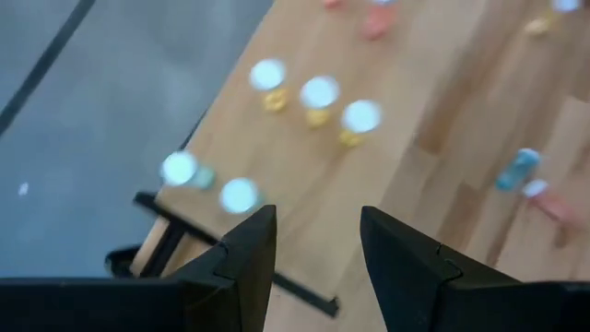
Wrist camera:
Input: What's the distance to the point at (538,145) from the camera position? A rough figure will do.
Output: 17 in.
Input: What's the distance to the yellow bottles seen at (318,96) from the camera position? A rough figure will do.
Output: 9 in.
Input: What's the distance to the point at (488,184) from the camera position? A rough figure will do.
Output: 17 in.
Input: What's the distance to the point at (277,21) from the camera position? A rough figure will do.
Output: 12 in.
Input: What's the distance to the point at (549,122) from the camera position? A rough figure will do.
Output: 17 in.
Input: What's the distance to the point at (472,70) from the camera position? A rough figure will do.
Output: 18 in.
